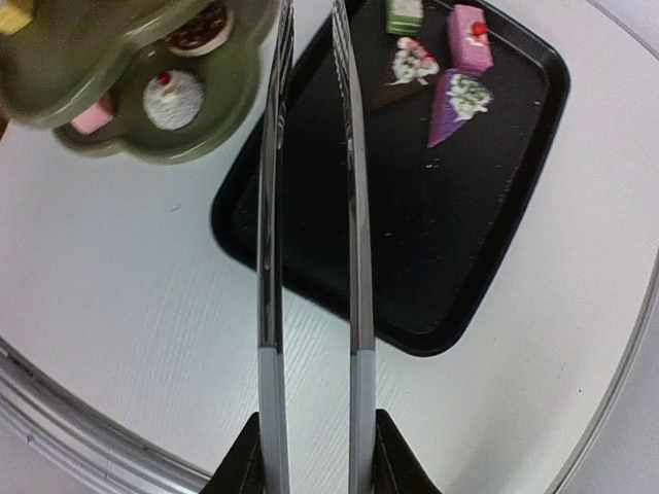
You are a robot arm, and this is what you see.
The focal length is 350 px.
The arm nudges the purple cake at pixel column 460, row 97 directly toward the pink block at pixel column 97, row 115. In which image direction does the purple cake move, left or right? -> left
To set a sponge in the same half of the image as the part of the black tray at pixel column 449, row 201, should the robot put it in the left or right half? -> right
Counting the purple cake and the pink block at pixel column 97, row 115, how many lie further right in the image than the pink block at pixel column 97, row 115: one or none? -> one
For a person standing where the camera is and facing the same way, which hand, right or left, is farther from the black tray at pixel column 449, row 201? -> left
